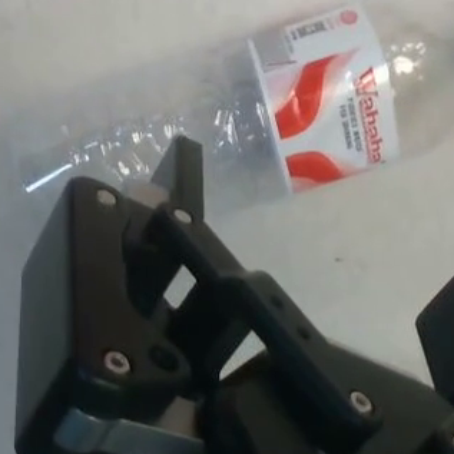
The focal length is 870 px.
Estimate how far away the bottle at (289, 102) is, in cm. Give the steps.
True size ≈ 6.7 cm
Endpoints: (267, 30), (316, 185)
Size in pixels = sqrt((316 - 267)^2 + (185 - 30)^2) = 163 px
Distance from the camera = focal length * true size / size in pixels = 870 * 6.7 / 163 = 35.8 cm
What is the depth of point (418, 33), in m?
0.341
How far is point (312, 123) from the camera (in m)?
0.346
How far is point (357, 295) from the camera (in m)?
0.480
